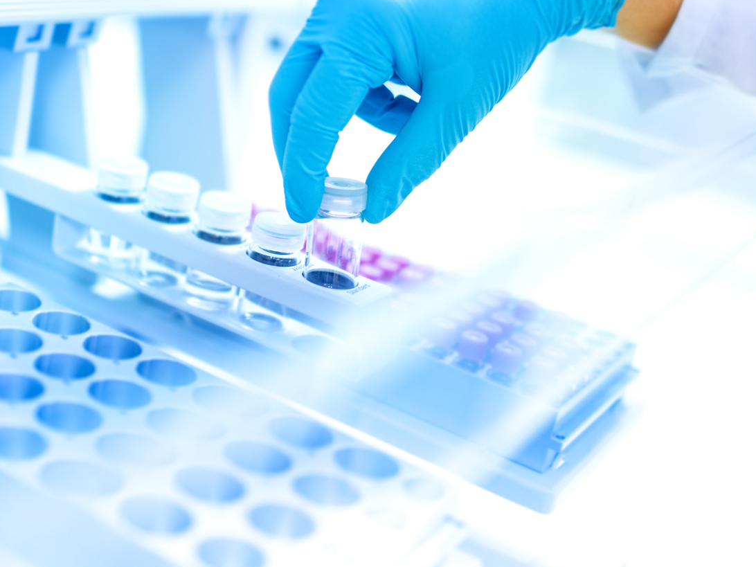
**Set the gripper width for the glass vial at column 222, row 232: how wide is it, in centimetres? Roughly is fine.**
2 centimeters.

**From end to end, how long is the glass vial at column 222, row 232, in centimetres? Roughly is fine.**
5 centimeters.

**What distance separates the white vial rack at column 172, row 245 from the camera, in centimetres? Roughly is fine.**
60 centimeters.

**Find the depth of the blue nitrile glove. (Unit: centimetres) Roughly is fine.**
58 centimeters.

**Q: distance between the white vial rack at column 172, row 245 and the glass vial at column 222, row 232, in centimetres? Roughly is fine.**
2 centimeters.

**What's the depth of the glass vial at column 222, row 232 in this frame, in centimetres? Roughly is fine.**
60 centimeters.

